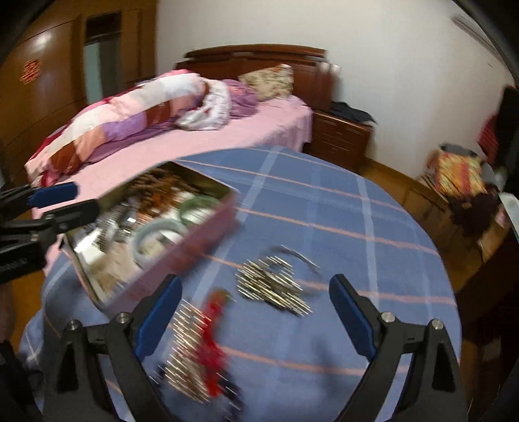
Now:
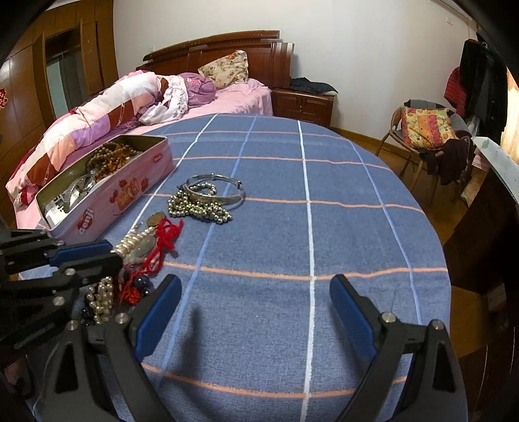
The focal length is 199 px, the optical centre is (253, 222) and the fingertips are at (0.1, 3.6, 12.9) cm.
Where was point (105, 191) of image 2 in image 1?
[164, 258]
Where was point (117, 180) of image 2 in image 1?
[180, 244]
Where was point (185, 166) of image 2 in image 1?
[249, 223]
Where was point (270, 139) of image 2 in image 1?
[335, 202]
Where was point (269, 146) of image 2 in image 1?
[335, 213]
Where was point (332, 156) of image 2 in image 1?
[392, 235]
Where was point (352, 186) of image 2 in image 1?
[408, 276]
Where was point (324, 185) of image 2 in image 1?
[386, 274]
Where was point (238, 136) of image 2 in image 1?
[302, 191]
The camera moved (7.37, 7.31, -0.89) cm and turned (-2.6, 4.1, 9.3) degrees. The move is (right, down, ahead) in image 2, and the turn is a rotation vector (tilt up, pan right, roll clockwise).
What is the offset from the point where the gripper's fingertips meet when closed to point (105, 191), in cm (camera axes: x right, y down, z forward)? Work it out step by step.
Same point in image 1: (164, 258)
Lens distortion: too large to triangulate
Depth: about 17.2 cm
Right of the camera: about -16.1 cm
Down from the camera: about -3.4 cm
Offset = (right, down, depth) - fingertips = (-16.1, -3.4, 17.2) - (0.1, 3.6, 12.9) = (-16.2, -7.0, 4.3) cm
Between the fingers? no
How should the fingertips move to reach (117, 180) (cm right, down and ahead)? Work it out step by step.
Same point in image 1: (180, 244)
Lens distortion: too large to triangulate
Depth: about 18.3 cm
Right of the camera: about -15.3 cm
Down from the camera: about -4.7 cm
Offset = (right, down, depth) - fingertips = (-15.3, -4.7, 18.3) - (0.1, 3.6, 12.9) = (-15.4, -8.3, 5.4) cm
Between the fingers? no
